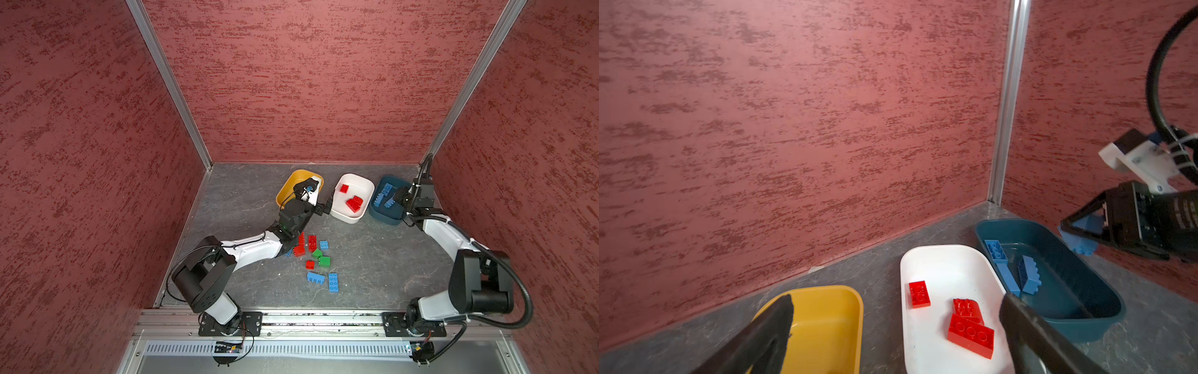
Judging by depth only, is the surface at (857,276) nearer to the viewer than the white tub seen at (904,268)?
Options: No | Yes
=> No
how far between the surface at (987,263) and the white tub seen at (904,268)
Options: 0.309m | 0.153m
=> 0.153m
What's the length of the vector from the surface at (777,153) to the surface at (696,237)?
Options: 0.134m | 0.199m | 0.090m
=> 0.199m
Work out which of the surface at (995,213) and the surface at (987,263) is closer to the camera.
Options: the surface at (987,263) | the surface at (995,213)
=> the surface at (987,263)
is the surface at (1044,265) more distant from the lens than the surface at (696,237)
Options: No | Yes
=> Yes
